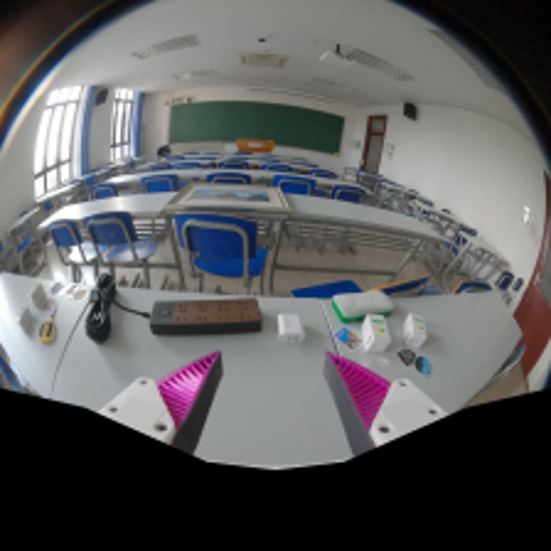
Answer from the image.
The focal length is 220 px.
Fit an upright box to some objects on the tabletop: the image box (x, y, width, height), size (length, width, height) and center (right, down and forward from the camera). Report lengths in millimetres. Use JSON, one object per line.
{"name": "white small box", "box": [362, 315, 29, 37], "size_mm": [70, 51, 47], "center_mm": [212, 127, 415]}
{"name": "white power adapter", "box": [278, 312, 27, 30], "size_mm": [54, 51, 25], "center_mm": [31, 105, 425]}
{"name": "brown power strip", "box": [150, 298, 111, 37], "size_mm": [217, 71, 32], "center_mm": [-141, 86, 409]}

